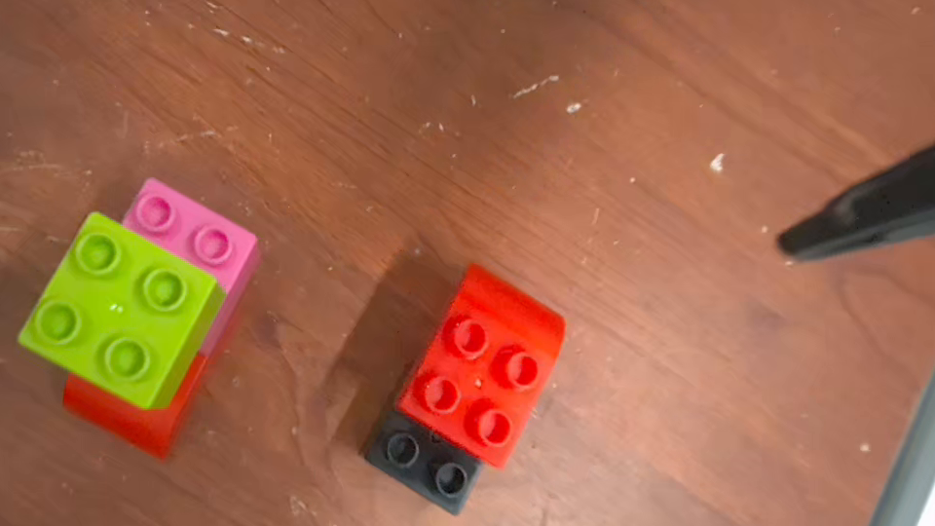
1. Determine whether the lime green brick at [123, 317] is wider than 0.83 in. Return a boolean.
true
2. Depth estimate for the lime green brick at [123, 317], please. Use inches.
roughly 6 in
